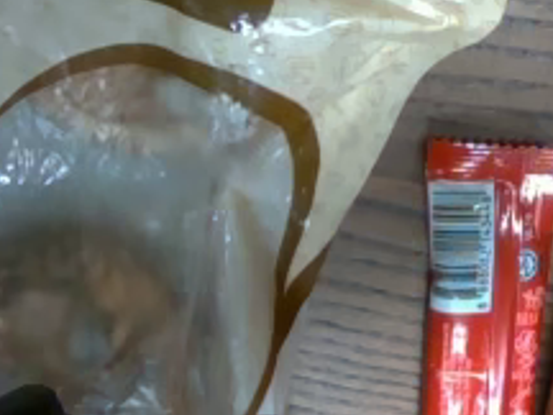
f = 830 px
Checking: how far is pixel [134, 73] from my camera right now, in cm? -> 17 centimetres
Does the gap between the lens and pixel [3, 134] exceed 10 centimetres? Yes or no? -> yes
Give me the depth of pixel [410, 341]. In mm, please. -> 213 millimetres
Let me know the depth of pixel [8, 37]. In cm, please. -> 17 centimetres
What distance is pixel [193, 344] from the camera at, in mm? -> 190 millimetres
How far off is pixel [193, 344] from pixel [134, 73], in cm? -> 6 centimetres
